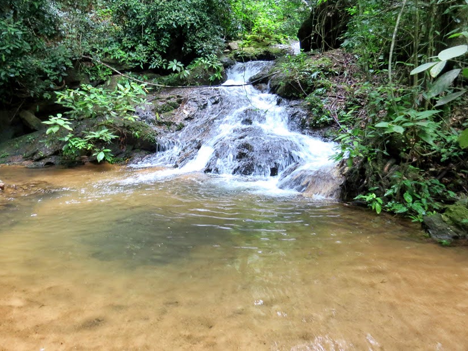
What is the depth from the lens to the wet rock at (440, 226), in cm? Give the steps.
Edge pixels: (425, 215), (452, 240)
Physical size across the view ~ 32.5 cm
Apparent size = sqrt((452 - 425)**2 + (240 - 215)**2) = 37 px
Focal length ~ 320 px
Depth = focal length * physical size / apparent size = 320 * 32.5 / 37 = 281.1 cm
